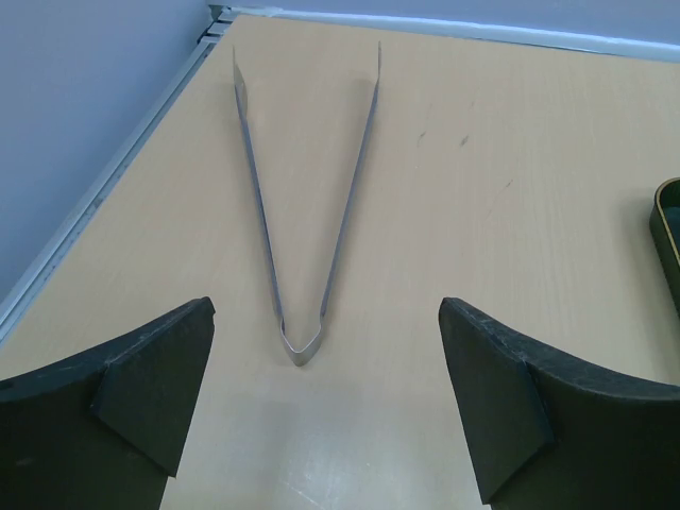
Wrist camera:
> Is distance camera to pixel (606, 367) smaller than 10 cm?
no
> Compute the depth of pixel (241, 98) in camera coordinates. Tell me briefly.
About 37.1 cm from the camera.
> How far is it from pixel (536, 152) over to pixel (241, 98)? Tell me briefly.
25.4 cm
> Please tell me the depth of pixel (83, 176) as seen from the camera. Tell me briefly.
34.2 cm from the camera.
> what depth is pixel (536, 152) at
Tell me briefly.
Approximately 32.5 cm.
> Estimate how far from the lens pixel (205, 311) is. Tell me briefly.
I'd estimate 14.4 cm.
